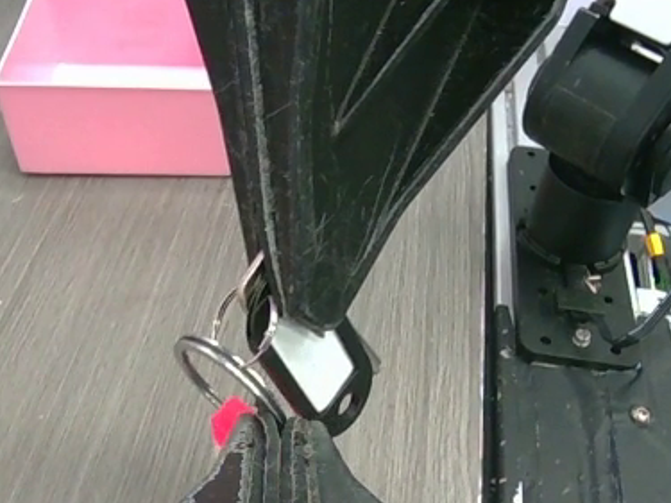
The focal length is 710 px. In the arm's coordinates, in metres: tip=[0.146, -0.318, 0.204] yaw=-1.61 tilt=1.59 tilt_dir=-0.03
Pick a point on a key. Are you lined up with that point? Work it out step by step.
Key: at (315, 373)
Going straight down, the gripper lands at: (283, 435)
Error right in the picture ≈ 0.008 m
Error up in the picture ≈ 0.008 m
Picture right, in the arm's axes = (cos(yaw), sin(yaw)) = (cos(-1.61), sin(-1.61)) = (-0.039, -0.999)
Picture up, in the arm's axes = (-sin(yaw), cos(yaw)) = (0.999, -0.039)
Move = error right × picture right + error up × picture up = 0.008 × (-0.039, -0.999) + 0.008 × (0.999, -0.039) = (0.008, -0.008) m
Goal = tip + move = (0.146, -0.318) + (0.008, -0.008) = (0.154, -0.326) m
Length of the move = √(0.008² + (-0.008)²) = 0.011 m
Lined up (within 0.02 m)? 0.011 < 0.02, so yes
